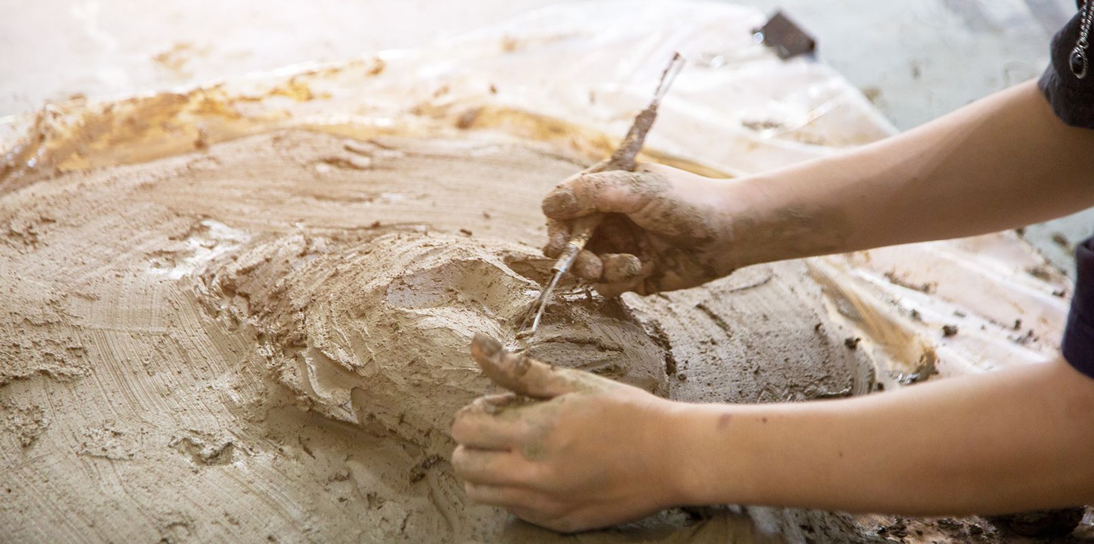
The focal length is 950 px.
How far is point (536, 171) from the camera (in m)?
0.693
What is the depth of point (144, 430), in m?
0.474
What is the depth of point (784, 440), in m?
0.395
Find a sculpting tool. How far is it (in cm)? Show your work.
Position in the image: (595, 219)
Opposite edges: (521, 337), (680, 55)
Size in pixels = √((680 − 521)² + (337 − 55)²) = 324 px
Actual size ≈ 18.0 cm
Depth = focal length × actual size / size in pixels = 950 × 18.0 / 324 = 52.8 cm
